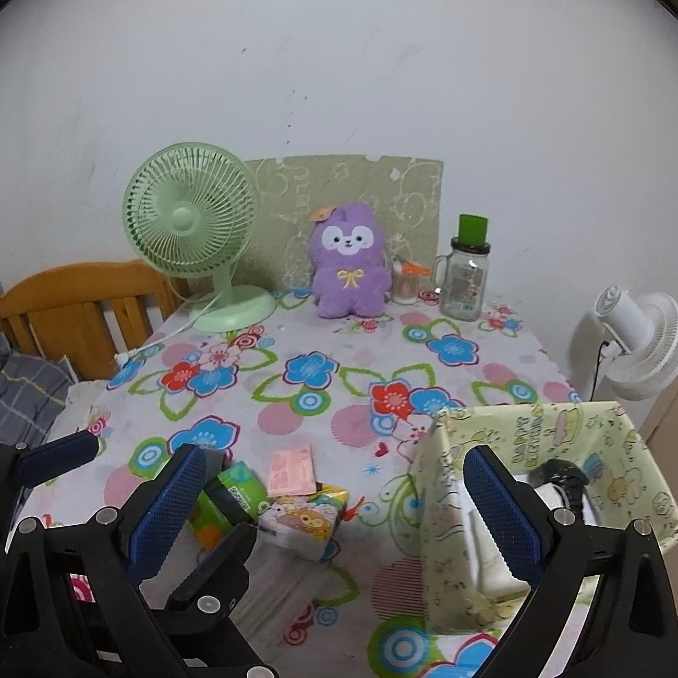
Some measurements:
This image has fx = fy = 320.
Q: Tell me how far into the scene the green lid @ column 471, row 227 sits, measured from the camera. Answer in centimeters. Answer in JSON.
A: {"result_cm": 47.4}
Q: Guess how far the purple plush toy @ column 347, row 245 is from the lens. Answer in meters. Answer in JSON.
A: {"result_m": 0.541}
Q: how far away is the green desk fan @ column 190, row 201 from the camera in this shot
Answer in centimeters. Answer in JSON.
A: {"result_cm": 38.0}
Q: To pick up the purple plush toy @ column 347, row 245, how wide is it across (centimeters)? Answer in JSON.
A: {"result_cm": 12.5}
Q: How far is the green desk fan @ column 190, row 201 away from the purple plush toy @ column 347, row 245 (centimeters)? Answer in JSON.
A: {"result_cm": 27.6}
